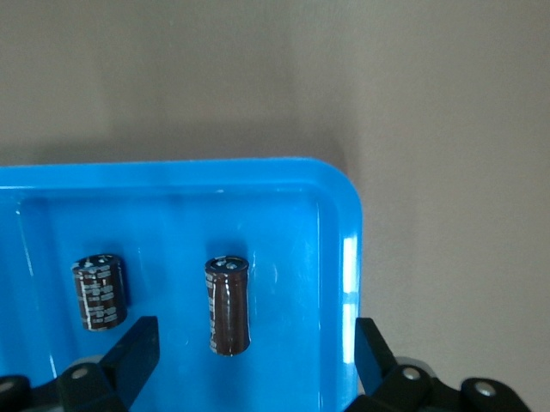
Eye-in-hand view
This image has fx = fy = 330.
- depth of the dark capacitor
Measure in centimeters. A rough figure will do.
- About 21 centimetres from the camera.
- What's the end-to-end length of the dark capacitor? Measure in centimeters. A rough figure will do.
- Probably 6 centimetres.
